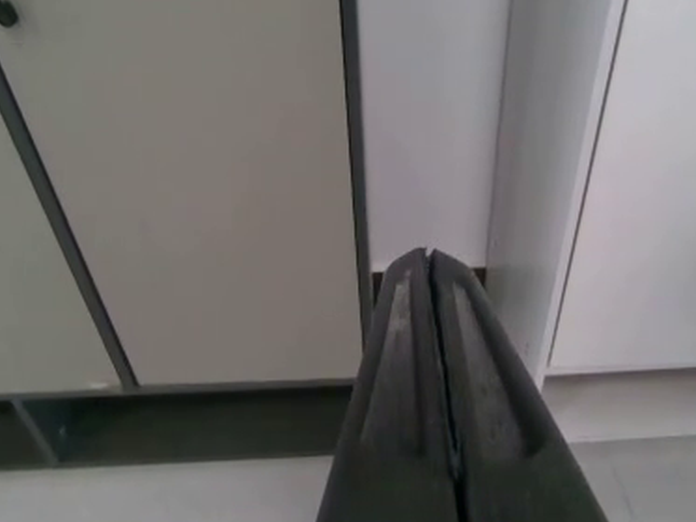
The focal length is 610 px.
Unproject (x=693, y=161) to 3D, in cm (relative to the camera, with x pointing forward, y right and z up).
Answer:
(37.5, 21.7, 6.3)

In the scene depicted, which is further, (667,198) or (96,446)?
(96,446)

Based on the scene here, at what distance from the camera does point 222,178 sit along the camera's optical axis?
399mm

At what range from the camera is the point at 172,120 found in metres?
0.377

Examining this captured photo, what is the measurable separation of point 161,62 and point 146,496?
39.2 centimetres

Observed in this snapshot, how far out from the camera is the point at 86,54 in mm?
355

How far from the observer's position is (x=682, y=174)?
0.381 meters

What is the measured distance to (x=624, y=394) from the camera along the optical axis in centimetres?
55.5

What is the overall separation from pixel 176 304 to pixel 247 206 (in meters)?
0.104

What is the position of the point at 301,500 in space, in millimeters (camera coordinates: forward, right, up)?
(543, -41, -218)

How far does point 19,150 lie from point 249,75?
0.498 ft

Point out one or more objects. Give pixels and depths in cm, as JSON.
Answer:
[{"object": "grey cabinet", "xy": [196, 159], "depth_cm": 39.1}]

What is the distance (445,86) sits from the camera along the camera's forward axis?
22.51 inches

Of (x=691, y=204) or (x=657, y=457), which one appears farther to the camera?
(x=657, y=457)

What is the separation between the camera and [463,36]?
0.544 metres

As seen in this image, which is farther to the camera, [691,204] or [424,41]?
[424,41]

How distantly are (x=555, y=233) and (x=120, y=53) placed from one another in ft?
0.991

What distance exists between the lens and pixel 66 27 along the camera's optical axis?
0.345 metres
